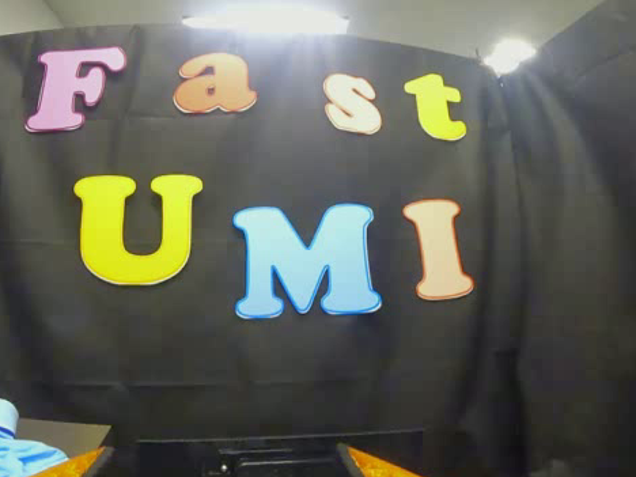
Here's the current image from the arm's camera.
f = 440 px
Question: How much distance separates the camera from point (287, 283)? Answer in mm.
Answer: 1029 millimetres

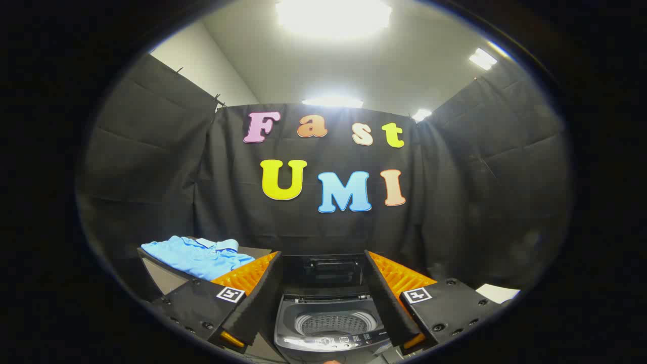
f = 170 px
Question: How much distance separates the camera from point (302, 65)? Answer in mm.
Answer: 1796 millimetres

